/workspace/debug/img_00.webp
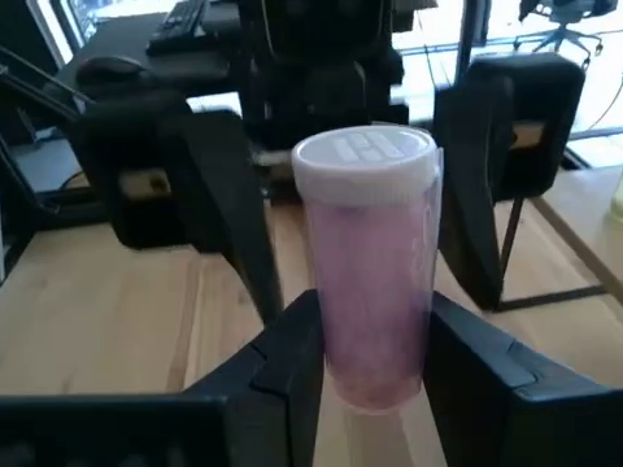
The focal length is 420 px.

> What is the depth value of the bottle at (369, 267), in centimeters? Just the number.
8.0
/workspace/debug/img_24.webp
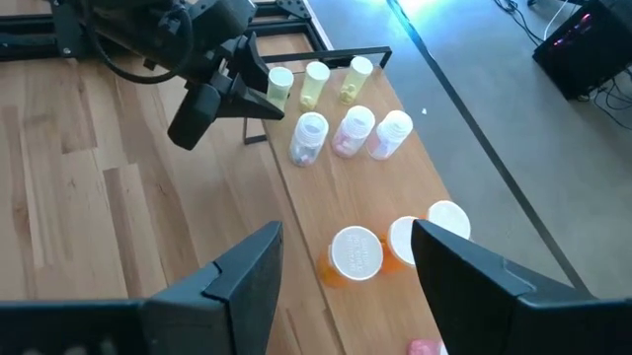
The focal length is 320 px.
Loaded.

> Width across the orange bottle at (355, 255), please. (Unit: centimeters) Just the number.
4.2
